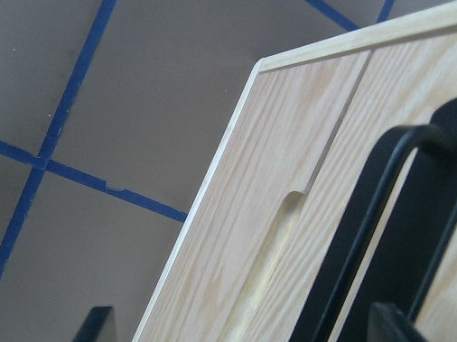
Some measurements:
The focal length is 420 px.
The handle at (451, 144) sits 9.8 centimetres from the gripper's fingertips.
